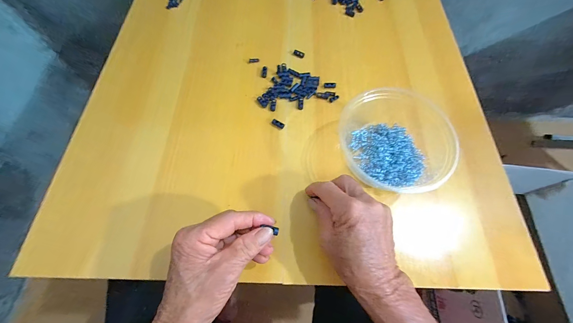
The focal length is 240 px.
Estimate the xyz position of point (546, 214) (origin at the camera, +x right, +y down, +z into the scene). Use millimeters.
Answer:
(669, 137, 630)

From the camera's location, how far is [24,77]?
675 millimetres

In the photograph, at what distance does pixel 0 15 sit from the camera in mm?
566

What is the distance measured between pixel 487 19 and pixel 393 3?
0.37 meters

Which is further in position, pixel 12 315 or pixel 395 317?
pixel 12 315

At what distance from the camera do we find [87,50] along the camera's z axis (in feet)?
2.67

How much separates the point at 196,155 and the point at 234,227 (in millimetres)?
148

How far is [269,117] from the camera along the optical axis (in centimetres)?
36.1

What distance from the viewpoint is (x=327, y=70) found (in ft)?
1.32

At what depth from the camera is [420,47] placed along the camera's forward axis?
424mm

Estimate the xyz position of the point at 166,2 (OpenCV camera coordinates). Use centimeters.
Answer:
(-22.5, -29.7, 45.7)

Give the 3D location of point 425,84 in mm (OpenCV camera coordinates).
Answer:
(225, -124, 395)

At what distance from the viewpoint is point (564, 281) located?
58.3cm

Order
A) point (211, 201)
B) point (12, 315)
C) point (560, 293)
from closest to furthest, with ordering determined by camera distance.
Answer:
point (211, 201) → point (560, 293) → point (12, 315)

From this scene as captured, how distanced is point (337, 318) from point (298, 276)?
15.8cm

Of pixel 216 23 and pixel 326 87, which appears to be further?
pixel 216 23

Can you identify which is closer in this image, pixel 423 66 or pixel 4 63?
pixel 423 66

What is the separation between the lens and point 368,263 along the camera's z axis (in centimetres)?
22.5

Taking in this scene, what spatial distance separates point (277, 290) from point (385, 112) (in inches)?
23.46

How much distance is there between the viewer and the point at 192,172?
32.5 cm

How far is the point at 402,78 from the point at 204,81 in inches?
12.63

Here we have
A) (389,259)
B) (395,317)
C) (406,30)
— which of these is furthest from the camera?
(406,30)

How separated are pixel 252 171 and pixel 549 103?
45.13 inches
